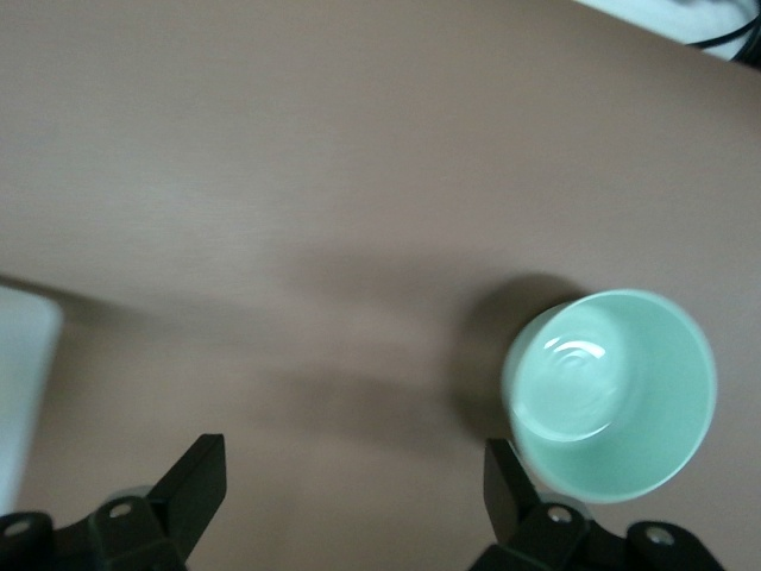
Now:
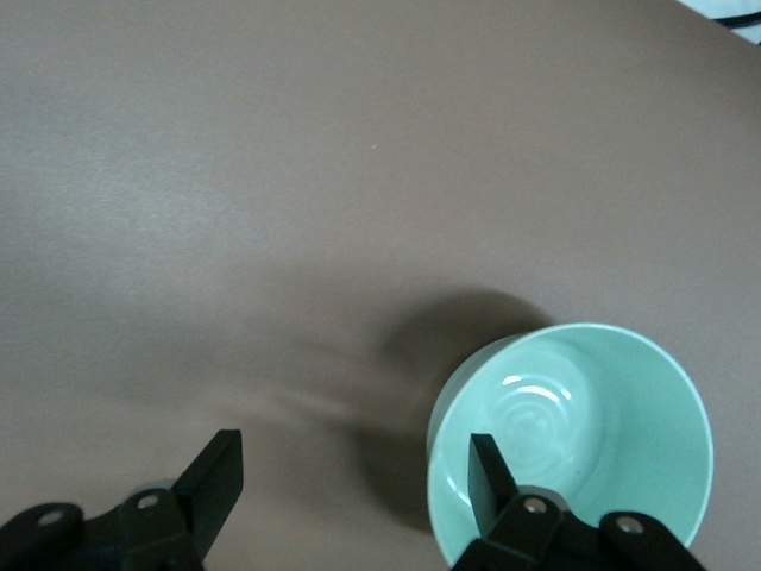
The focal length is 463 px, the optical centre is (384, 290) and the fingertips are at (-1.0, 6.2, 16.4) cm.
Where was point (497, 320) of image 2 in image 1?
[547, 294]
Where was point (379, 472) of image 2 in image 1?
[470, 414]
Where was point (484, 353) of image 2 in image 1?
[540, 321]
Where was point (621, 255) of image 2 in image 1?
[636, 236]
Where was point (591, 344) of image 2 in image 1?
[619, 306]
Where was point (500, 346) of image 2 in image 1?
[551, 314]
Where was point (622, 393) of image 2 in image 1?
[645, 341]
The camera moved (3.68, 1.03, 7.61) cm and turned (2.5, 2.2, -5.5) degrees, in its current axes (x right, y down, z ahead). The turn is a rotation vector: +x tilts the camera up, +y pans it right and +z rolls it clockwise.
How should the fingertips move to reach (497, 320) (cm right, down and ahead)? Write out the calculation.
Same point in image 1: (547, 294)
Lens distortion: small
Without the rotation = (547, 294) rotated by (-2.5, -2.2, 5.5) degrees = (526, 329)
Disparity in x = 526 - 497 = 29 px
Pixels from centre = 526 - 384 = 142 px
Depth = (focal length · move right - pixels from centre · move ahead) / disparity = (463 · 3.68 - 142 · 7.61) / 29 = (1703.84 - 1080.62) / 29 = 623.22 / 29 = 21.5 cm
Right of the camera = (x - centre x) · depth / focal length = (497 - 384) · 21.5 / 463 = 5.2 cm
Down from the camera = (y - centre y) · depth / focal length = (320 - 290) · 21.5 / 463 = 1.4 cm
From the fingertips = (right, down, depth) - fingertips = (5.2, 1.4, 21.5) - (-1.0, 6.2, 16.4) = (6.2, -4.8, 5.1) cm
Between the fingers? no
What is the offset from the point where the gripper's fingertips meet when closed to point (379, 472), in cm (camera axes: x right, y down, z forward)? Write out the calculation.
Same point in image 1: (470, 414)
Lens distortion: small
Without the rotation = (470, 414) rotated by (-2.5, -2.2, 5.5) degrees = (439, 442)
Disparity in x = 439 - 379 = 60 px
Pixels from centre = 439 - 384 = 55 px
Depth = (focal length · move right - pixels from centre · move ahead) / disparity = (463 · 3.68 - 55 · 7.61) / 60 = (1703.84 - 418.55) / 60 = 1285.29 / 60 = 21.4 cm
Right of the camera = (x - centre x) · depth / focal length = (379 - 384) · 21.4 / 463 = -0.2 cm
Down from the camera = (y - centre y) · depth / focal length = (472 - 290) · 21.4 / 463 = 8.4 cm
From the fingertips = (right, down, depth) - fingertips = (-0.2, 8.4, 21.4) - (-1.0, 6.2, 16.4) = (0.8, 2.2, 5.0) cm
Between the fingers? no
